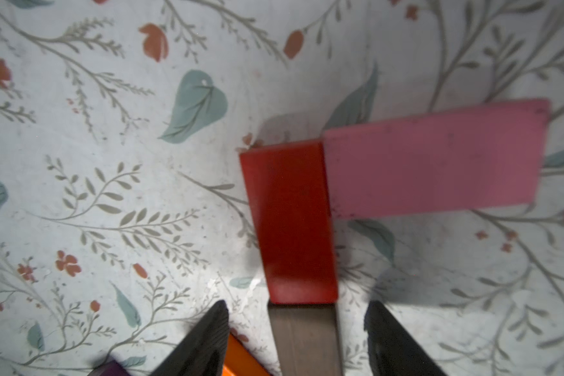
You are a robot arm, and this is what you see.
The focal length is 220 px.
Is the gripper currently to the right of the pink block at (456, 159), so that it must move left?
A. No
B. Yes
A. No
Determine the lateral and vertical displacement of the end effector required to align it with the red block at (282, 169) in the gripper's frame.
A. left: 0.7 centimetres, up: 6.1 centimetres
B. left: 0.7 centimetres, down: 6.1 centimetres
A. left: 0.7 centimetres, up: 6.1 centimetres
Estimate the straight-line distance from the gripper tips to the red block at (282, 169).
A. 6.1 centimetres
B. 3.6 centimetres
A. 6.1 centimetres
